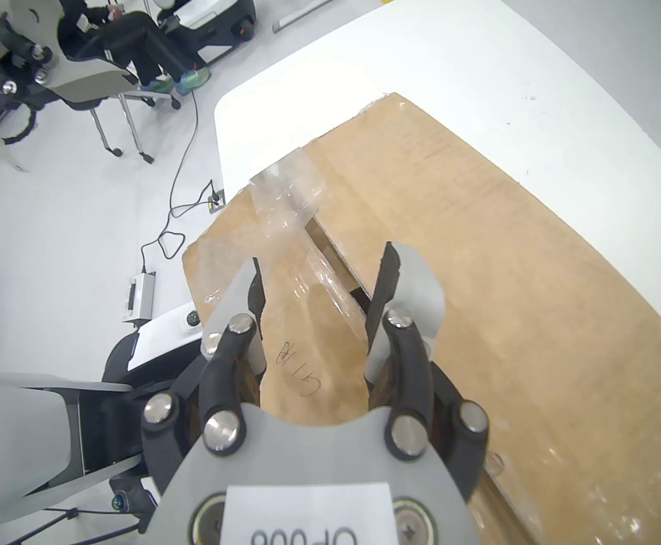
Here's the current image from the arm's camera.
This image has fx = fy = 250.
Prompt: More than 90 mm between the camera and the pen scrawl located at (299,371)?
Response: yep

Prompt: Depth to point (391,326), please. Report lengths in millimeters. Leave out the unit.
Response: 77

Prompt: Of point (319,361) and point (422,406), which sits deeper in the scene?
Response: point (319,361)

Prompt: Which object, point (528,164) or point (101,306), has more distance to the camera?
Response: point (101,306)

